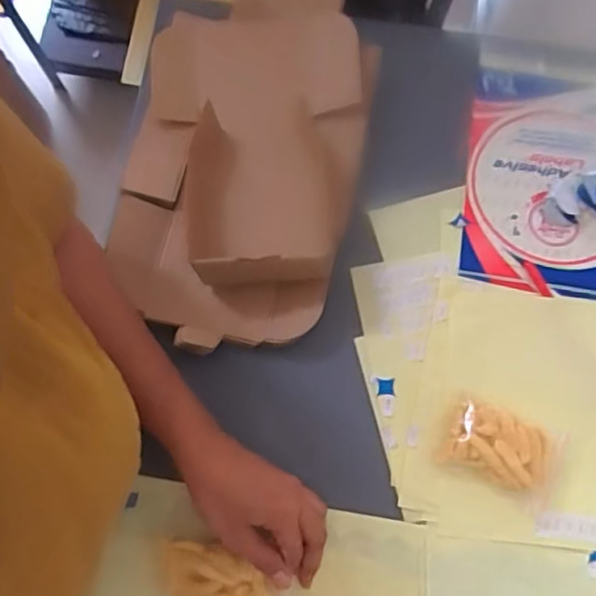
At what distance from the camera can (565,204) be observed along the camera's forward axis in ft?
1.813

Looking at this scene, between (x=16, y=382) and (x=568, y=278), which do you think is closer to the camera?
(x=16, y=382)

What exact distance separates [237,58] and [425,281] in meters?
0.256

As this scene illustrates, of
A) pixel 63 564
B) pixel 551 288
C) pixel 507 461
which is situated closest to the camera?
pixel 63 564

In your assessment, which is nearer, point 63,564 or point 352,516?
point 63,564

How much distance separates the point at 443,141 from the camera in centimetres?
74.5

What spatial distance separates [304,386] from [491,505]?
7.20 inches

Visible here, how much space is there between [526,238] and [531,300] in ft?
0.191

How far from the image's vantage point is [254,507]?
1.443 ft

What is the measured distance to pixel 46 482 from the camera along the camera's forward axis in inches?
11.06

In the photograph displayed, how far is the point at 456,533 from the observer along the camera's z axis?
19.66 inches

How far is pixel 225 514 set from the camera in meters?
0.437

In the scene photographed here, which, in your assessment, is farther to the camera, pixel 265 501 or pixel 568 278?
pixel 568 278

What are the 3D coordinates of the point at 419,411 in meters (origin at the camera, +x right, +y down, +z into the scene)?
(0.103, 0.097, 0.518)

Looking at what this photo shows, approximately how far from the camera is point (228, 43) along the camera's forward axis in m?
0.538

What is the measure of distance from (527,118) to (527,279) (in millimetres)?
152

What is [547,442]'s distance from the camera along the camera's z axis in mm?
501

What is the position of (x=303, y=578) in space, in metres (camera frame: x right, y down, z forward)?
(0.004, 0.219, 0.471)

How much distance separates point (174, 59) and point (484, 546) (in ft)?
1.642

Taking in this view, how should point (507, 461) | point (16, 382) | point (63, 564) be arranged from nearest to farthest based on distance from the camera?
point (16, 382) < point (63, 564) < point (507, 461)

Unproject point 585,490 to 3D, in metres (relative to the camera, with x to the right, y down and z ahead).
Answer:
(0.237, 0.159, 0.507)

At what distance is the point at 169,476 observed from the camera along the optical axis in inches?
19.75

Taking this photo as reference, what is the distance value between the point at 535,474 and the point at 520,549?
66 mm
